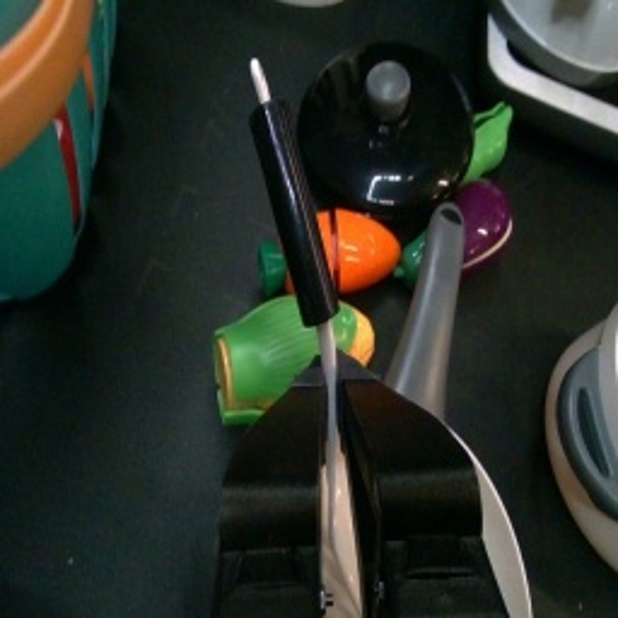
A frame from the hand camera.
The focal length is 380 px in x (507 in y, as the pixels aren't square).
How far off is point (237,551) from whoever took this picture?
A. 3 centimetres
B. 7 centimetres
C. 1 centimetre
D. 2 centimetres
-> B.
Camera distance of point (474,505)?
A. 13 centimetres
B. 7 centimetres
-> B.
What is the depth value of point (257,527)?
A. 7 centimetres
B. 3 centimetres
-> A.
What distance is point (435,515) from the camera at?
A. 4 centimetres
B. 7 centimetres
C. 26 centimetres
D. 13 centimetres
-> B.
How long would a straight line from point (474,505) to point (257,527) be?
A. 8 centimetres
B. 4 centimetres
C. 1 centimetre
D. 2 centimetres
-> B.
